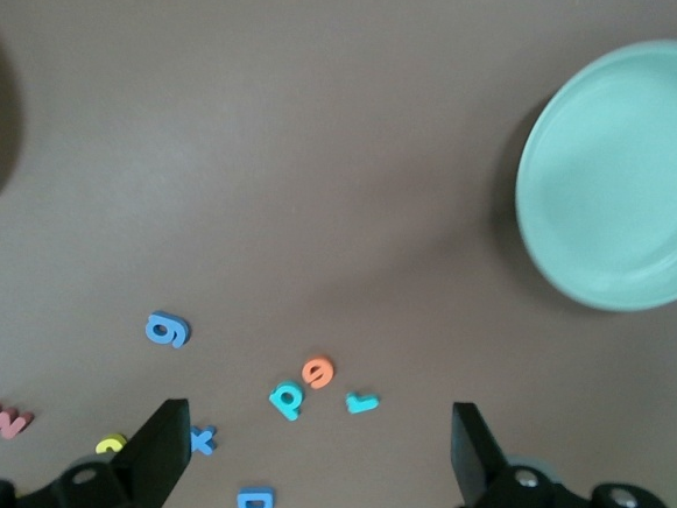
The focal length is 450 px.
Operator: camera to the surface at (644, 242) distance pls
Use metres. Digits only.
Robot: 0.361
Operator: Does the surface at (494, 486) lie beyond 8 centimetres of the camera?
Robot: Yes.
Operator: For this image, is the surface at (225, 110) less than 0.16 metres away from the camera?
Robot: No.
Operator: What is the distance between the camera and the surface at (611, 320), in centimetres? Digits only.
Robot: 38.2
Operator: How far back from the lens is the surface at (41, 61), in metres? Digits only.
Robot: 0.336
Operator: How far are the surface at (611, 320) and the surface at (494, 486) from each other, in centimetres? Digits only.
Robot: 34.5
